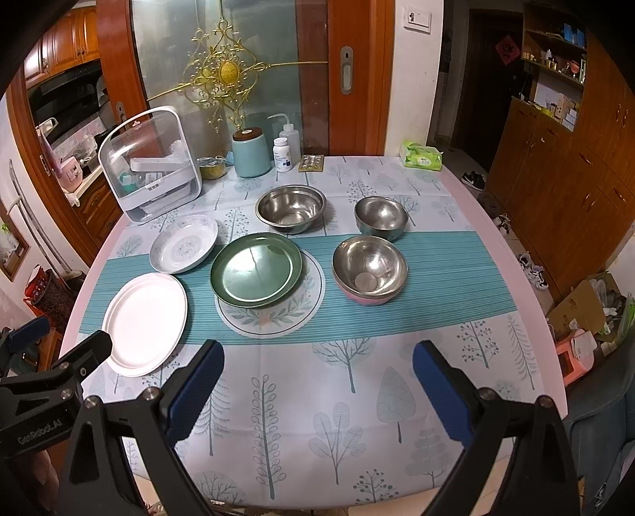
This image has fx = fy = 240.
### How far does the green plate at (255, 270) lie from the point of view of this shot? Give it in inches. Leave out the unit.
17.5

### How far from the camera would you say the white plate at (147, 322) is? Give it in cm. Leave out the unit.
37.7

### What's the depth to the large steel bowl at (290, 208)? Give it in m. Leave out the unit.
0.545

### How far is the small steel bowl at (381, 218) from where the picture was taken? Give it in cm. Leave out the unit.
48.6

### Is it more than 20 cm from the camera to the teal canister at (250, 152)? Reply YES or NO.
YES

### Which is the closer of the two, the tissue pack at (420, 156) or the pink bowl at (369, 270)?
pink bowl

